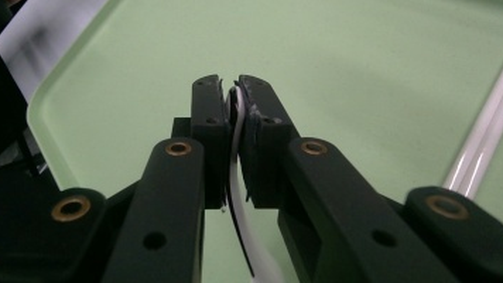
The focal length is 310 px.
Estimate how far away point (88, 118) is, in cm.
28.7
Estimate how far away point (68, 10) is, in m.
0.39
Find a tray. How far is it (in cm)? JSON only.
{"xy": [373, 37], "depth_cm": 18.2}
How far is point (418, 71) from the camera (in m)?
0.16
